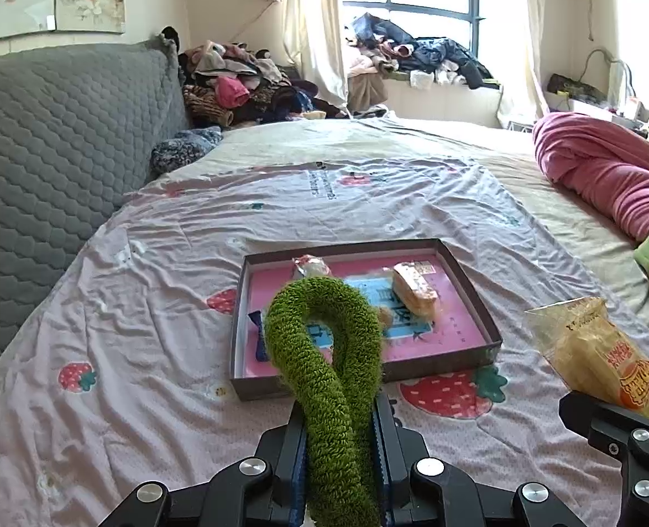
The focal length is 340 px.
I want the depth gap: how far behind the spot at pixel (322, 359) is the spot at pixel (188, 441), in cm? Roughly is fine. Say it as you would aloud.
eighteen centimetres
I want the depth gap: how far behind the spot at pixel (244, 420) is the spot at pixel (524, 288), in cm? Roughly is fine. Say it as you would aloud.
fifteen centimetres
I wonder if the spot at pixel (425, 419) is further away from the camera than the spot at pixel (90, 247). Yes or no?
no
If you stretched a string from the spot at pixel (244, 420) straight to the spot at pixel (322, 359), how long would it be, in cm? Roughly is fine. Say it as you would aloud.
twenty-five centimetres
